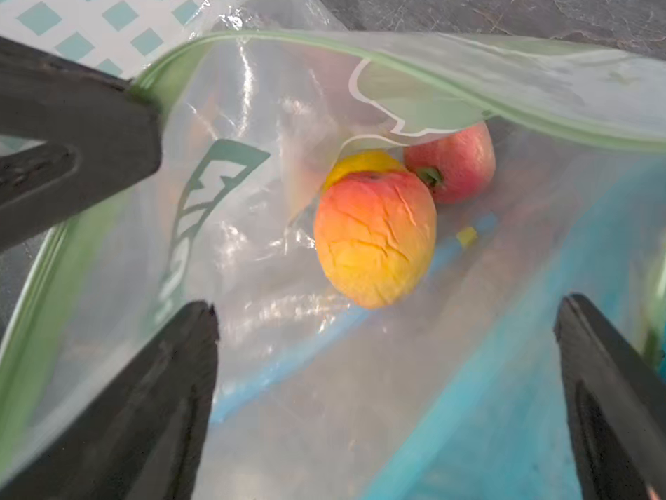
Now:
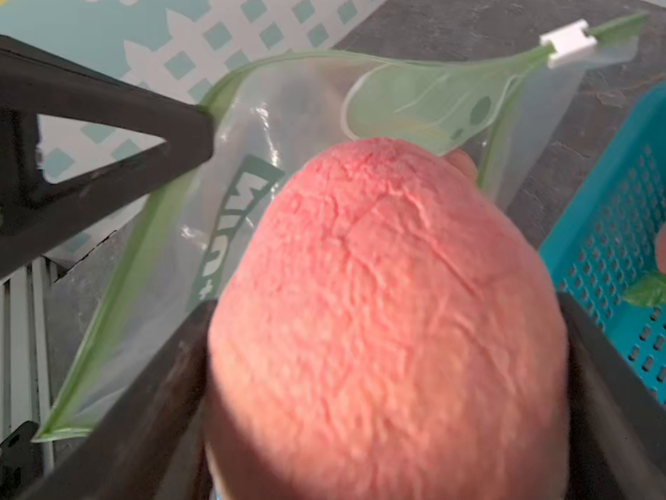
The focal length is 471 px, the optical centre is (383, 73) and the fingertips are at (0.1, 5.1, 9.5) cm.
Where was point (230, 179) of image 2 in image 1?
[193, 170]
